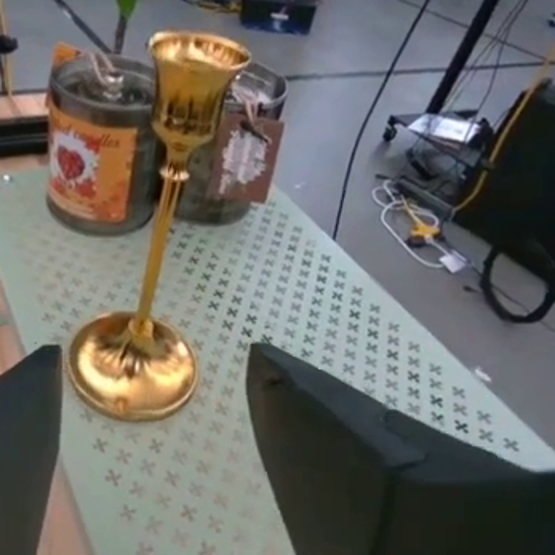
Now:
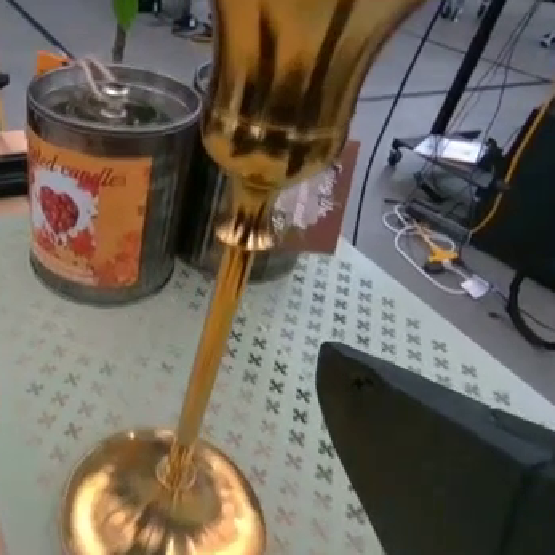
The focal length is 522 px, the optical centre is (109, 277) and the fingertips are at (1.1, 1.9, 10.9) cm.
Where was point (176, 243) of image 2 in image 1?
[155, 192]
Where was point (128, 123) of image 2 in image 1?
[122, 103]
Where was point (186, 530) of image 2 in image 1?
[145, 357]
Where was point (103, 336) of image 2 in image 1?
[99, 256]
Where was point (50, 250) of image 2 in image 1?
[62, 192]
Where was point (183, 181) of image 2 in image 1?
[158, 147]
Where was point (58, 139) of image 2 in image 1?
[72, 112]
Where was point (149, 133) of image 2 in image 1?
[136, 111]
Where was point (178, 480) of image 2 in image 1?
[142, 330]
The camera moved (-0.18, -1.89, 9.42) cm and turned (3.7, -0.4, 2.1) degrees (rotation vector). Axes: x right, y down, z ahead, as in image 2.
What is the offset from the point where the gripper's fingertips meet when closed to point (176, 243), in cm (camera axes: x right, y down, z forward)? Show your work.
Same point in image 1: (155, 192)
Lens distortion: small
With the camera's turn undone = (155, 192) rotated by (-3.7, 0.4, -2.1) degrees = (156, 225)
Parallax in x = 156 - 176 = -20 px
Pixels from centre = 156 - 109 = 47 px
Depth = (focal length * move right - pixels from centre * move ahead) / parallax = (522 * (-0.18) - 47 * 9.42) / (-20) = (-93.96 - 442.74) / (-20) = -536.7 / (-20) = 26.8 cm
Right of the camera = (x - centre x) * depth / focal length = (176 - 109) * 26.8 / 522 = 3.4 cm
Down from the camera = (y - centre y) * depth / focal length = (243 - 277) * 26.8 / 522 = -1.7 cm
From the fingertips = (right, down, depth) - fingertips = (3.4, -1.7, 26.8) - (1.1, 1.9, 10.9) = (2.3, -3.6, 15.9) cm
Between the fingers? no
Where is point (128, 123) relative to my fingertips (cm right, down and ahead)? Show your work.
Same point in image 1: (122, 103)
Lens distortion: small, but the parallax is too slight for a reliable depth
Estimated depth ~ 21.6 cm
Right of the camera = (x - centre x) * depth / focal length = (128 - 109) * 21.6 / 522 = 0.8 cm
Down from the camera = (y - centre y) * depth / focal length = (123 - 277) * 21.6 / 522 = -6.4 cm
From the fingertips = (right, down, depth) - fingertips = (0.8, -6.4, 21.6) - (1.1, 1.9, 10.9) = (-0.3, -8.3, 10.7) cm
Between the fingers? no
